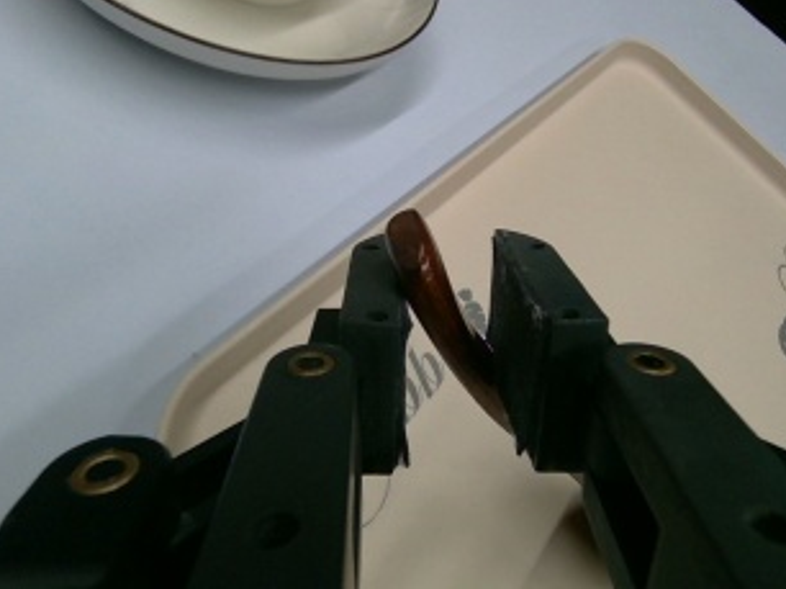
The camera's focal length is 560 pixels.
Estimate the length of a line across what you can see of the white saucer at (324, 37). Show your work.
True size ≈ 12.1 cm
Edges: (116, 25), (425, 25)
Size in pixels = 425 - 116 = 309 px
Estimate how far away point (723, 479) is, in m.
0.054
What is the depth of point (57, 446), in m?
0.147
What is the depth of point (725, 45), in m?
0.442
